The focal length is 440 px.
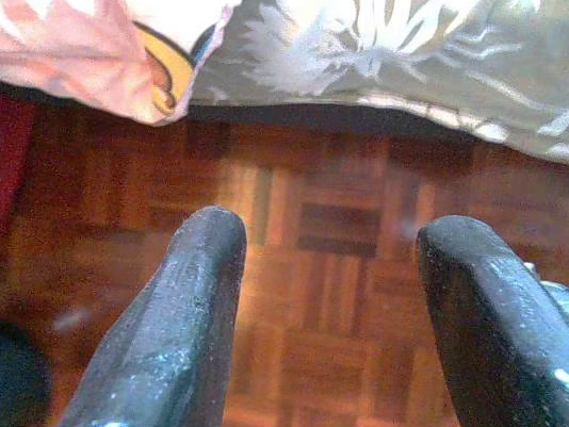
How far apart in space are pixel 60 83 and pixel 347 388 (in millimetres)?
596

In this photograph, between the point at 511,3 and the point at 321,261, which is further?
the point at 321,261

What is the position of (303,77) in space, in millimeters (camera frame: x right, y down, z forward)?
(15, -111, 347)

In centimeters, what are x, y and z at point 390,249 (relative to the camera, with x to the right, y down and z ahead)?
(16.7, 5.7, 67.1)

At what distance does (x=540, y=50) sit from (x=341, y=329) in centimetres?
51.5

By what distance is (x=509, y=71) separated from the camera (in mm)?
310

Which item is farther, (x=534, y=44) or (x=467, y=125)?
(x=467, y=125)

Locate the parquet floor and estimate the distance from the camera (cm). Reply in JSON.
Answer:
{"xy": [320, 223], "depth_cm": 68.6}

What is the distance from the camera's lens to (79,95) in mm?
341

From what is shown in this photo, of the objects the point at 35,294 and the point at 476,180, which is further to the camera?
the point at 35,294

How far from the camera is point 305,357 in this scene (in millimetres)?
703

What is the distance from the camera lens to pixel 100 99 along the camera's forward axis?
327 mm

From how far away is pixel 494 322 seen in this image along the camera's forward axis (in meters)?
0.063

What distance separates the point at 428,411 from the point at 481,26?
60.9cm

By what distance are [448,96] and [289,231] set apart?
37.5 cm

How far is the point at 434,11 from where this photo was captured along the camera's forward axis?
258mm

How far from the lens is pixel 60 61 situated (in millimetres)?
314

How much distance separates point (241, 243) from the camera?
3.84 inches
